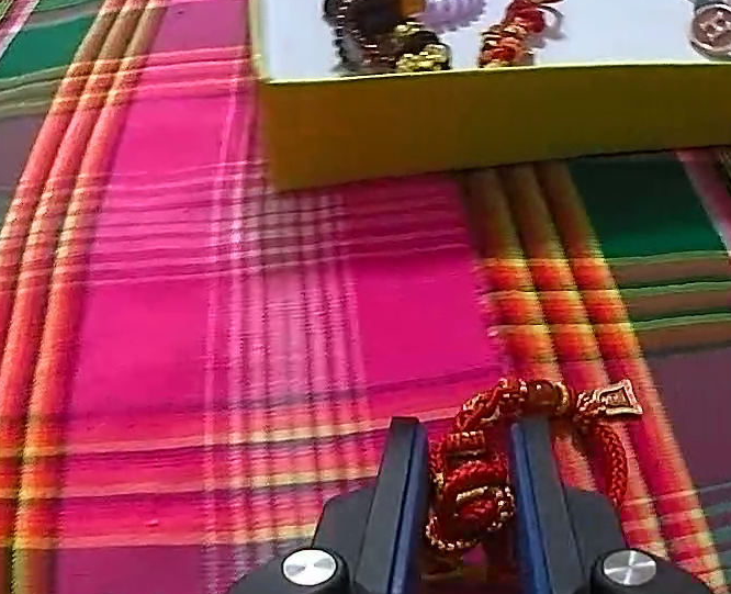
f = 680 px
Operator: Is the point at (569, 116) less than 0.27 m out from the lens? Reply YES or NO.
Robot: YES
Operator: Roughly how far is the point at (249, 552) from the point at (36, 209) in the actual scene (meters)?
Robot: 0.11 m
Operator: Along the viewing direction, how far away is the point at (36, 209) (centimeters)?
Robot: 17 cm
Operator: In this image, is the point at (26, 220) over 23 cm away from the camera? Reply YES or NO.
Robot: NO
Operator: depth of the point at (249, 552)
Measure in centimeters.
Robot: 12 cm
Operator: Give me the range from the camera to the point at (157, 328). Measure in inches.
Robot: 6 in
